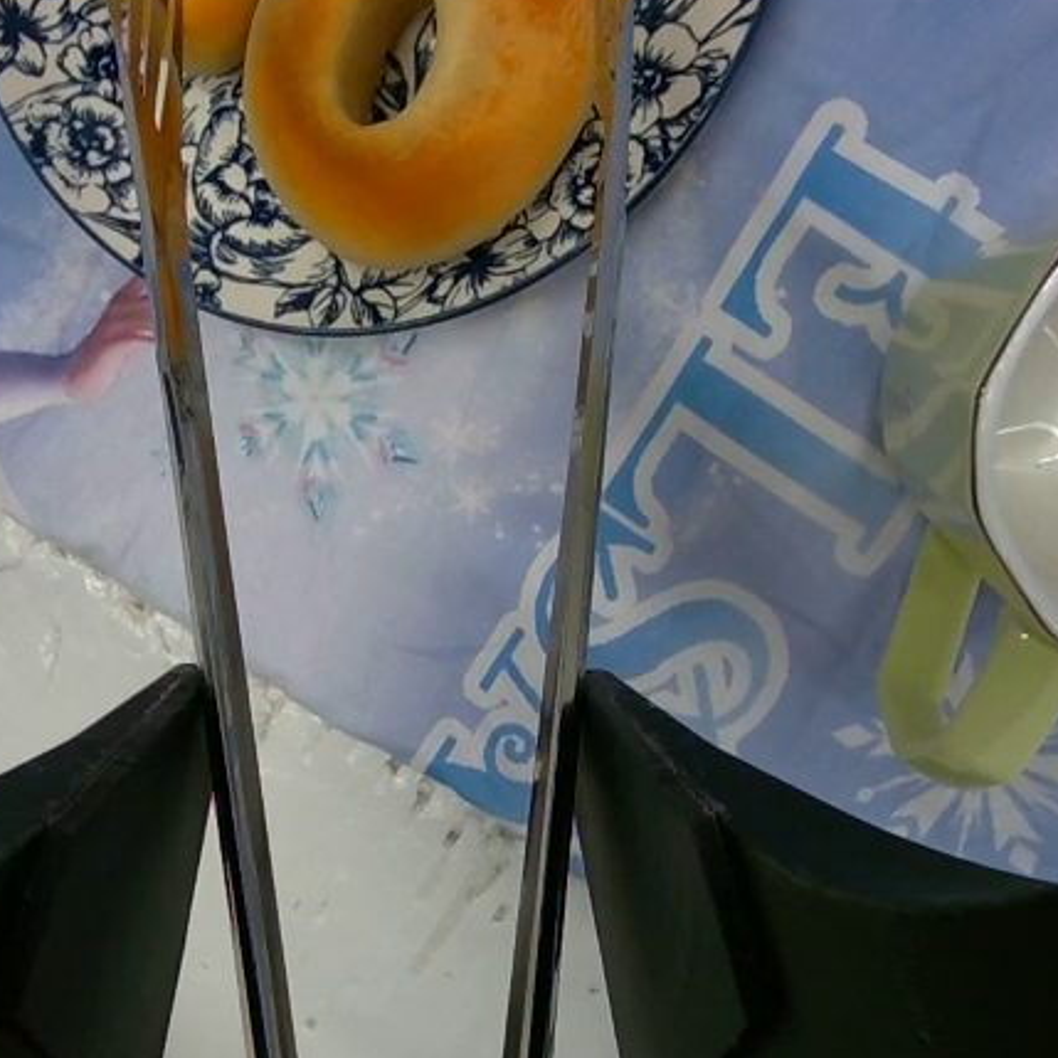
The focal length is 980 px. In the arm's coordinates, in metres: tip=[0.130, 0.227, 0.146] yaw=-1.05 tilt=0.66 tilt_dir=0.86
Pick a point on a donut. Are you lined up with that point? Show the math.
Donut: at (405, 191)
Going straight down, the gripper lands at: (519, 511)
Offset right in the image: about -0.021 m
Offset up in the image: about 0.084 m
Image right, in the arm's axes = (cos(yaw), sin(yaw)) = (cos(-1.05), sin(-1.05)) = (0.498, -0.867)
Image up, in the arm's axes = (-sin(yaw), cos(yaw)) = (0.867, 0.498)
Move = offset right * image right + offset up * image up = -0.021 * (0.498, -0.867) + 0.084 * (0.867, 0.498) = (0.062, 0.060) m
New position = tip + move = (0.130, 0.227) + (0.062, 0.060) = (0.192, 0.287) m
Distance to move = sqrt(0.062^2 + 0.060^2) = 0.086 m
Lined up (within 0.02 m)? 0.086 >= 0.02, so no
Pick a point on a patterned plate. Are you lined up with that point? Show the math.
Patterned plate: at (38, 13)
Going straight down, the gripper lands at: (519, 511)
Offset right in the image: about -0.134 m
Offset up in the image: about 0.140 m
Image right, in the arm's axes = (cos(yaw), sin(yaw)) = (cos(-1.05), sin(-1.05)) = (0.498, -0.867)
Image up, in the arm's axes = (-sin(yaw), cos(yaw)) = (0.867, 0.498)
Move = offset right * image right + offset up * image up = -0.134 * (0.498, -0.867) + 0.140 * (0.867, 0.498) = (0.055, 0.186) m
New position = tip + move = (0.130, 0.227) + (0.055, 0.186) = (0.185, 0.413) m
Distance to move = sqrt(0.055^2 + 0.186^2) = 0.194 m
Lined up (within 0.02 m)? 0.194 >= 0.02, so no
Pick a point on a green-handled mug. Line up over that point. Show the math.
Green-handled mug: at (1056, 482)
Going straight down, the gripper lands at: (519, 511)
Offset right in the image: about 0.134 m
Offset up in the image: about 0.014 m
Image right, in the arm's axes = (cos(yaw), sin(yaw)) = (cos(-1.05), sin(-1.05)) = (0.498, -0.867)
Image up, in the arm's axes = (-sin(yaw), cos(yaw)) = (0.867, 0.498)
Move = offset right * image right + offset up * image up = 0.134 * (0.498, -0.867) + 0.014 * (0.867, 0.498) = (0.079, -0.109) m
New position = tip + move = (0.130, 0.227) + (0.079, -0.109) = (0.209, 0.118) m
Distance to move = sqrt(0.079^2 + (-0.109)^2) = 0.135 m
Already lined up (within 0.02 m)? 0.135 >= 0.02, so no
